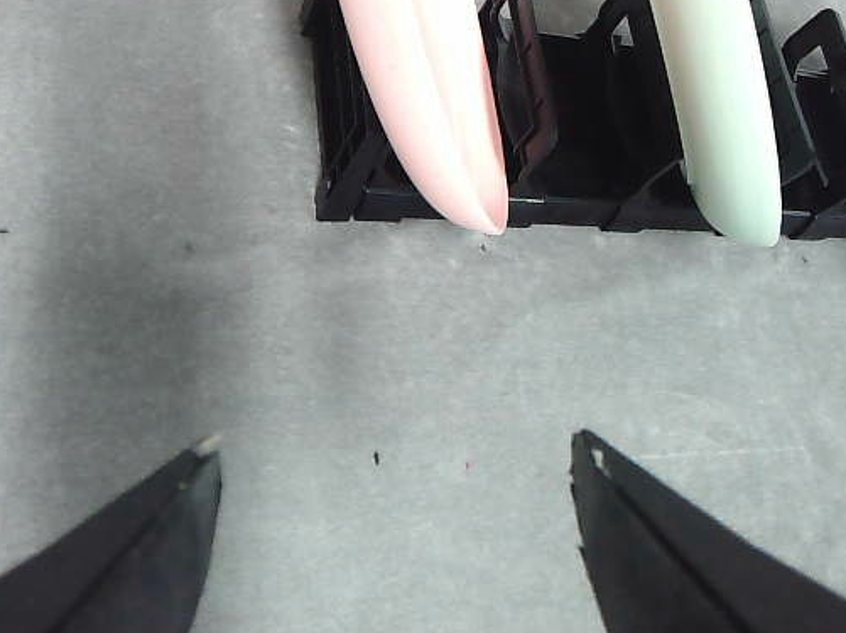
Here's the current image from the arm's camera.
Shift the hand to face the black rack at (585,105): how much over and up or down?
Right by 103 millimetres, up by 10 millimetres
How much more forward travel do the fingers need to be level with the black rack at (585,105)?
328 millimetres
